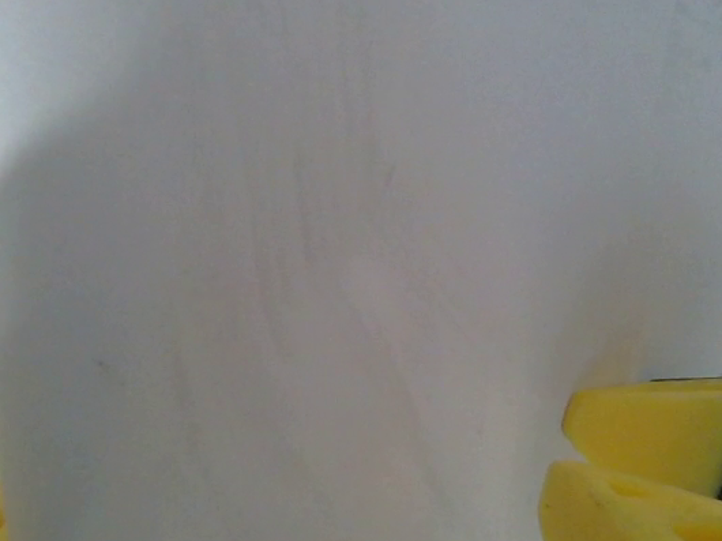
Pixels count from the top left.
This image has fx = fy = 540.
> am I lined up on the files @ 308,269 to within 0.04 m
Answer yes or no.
Yes.
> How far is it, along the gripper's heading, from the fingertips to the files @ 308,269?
34 mm from the fingertips.
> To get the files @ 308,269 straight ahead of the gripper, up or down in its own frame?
Move the gripper up.
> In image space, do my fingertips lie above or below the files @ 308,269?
In the picture, the fingertips are below the files @ 308,269.
